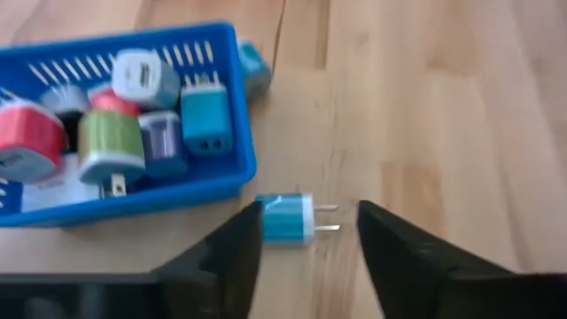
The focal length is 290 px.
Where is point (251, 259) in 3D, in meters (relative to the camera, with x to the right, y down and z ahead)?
(-0.010, 0.028, 0.082)

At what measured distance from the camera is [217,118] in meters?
0.189

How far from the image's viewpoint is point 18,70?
17.8cm

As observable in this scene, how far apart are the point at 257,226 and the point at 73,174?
0.468 ft

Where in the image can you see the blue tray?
[232, 133]

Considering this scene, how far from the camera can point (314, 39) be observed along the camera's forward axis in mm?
262

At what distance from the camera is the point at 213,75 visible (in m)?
0.213

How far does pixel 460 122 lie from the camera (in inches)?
9.03

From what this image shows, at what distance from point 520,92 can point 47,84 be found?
36.5 centimetres

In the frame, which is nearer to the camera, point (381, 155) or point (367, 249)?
point (367, 249)

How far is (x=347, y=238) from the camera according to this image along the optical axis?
0.629 feet

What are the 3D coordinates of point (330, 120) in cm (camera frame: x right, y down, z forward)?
(3.6, -3.3, 22.8)

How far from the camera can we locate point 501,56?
25.9 centimetres

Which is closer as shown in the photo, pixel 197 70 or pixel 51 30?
pixel 197 70

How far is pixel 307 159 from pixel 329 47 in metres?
0.113

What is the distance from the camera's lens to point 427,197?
0.204 metres

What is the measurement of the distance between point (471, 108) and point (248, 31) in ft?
0.675

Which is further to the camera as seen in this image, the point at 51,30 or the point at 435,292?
the point at 51,30
